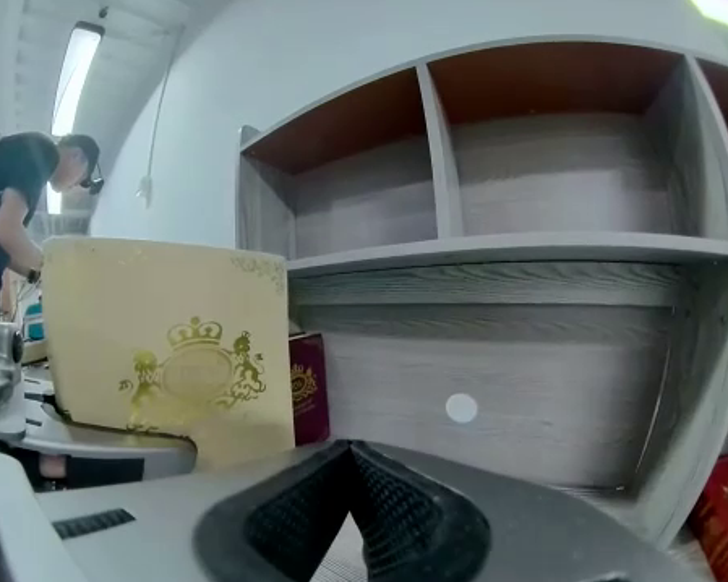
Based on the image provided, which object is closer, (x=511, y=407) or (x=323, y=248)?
(x=511, y=407)

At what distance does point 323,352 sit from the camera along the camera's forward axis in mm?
445

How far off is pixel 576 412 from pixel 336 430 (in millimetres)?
415

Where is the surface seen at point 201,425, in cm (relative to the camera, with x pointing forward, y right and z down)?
(12.7, -10.6, 8.6)

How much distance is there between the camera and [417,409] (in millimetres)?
365

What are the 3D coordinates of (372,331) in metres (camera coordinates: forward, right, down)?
(0.400, 0.014, 0.067)

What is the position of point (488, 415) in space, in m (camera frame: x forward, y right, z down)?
(0.312, 0.187, 0.181)

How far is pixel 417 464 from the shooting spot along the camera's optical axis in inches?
3.10

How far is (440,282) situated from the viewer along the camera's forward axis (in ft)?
1.064

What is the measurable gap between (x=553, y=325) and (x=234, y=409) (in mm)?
366

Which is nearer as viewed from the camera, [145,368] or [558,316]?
[145,368]

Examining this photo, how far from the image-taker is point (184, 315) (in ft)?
0.424

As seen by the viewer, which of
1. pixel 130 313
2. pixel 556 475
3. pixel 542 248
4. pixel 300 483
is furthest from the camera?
pixel 556 475

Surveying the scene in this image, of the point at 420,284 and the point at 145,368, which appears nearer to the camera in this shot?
the point at 145,368

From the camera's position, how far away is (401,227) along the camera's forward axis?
371 mm

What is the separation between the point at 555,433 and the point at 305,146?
578 mm

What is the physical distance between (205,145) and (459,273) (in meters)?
0.850

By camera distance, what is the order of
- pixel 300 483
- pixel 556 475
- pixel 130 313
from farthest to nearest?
1. pixel 556 475
2. pixel 130 313
3. pixel 300 483

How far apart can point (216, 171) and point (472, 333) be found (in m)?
0.770

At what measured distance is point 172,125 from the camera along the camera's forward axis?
2.624ft

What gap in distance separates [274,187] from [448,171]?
31.6cm

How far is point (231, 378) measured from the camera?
5.93 inches

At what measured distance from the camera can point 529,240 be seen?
17.9cm
